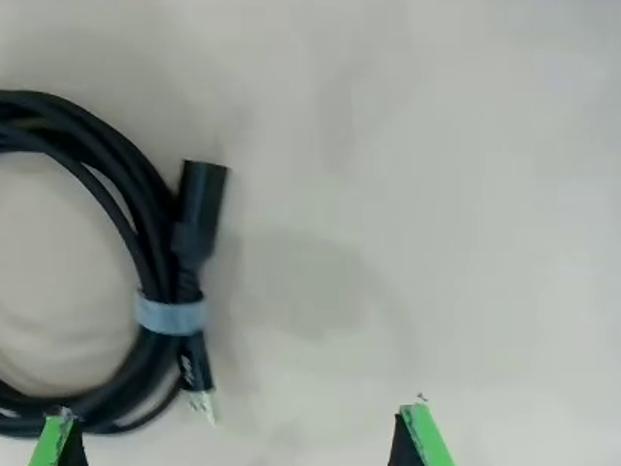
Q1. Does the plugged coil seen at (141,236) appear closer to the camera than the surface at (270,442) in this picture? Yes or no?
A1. Yes.

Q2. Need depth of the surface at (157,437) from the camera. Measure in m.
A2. About 0.206 m.

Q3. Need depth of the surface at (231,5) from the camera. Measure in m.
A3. That's 0.170 m.

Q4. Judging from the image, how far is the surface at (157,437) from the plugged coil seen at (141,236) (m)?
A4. Just about 0.087 m.

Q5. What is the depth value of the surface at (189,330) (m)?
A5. Depth: 0.181 m.

